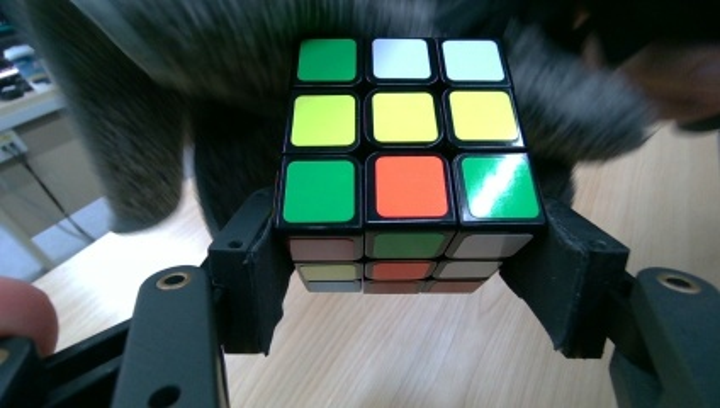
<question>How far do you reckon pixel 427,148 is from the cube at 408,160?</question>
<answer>0.006 meters.</answer>
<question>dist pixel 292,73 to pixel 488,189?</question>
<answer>0.057 meters.</answer>
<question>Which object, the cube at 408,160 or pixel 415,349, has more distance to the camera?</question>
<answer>Pixel 415,349.</answer>
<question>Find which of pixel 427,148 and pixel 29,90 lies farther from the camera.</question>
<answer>Pixel 29,90.</answer>
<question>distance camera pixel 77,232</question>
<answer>1.370 meters.</answer>
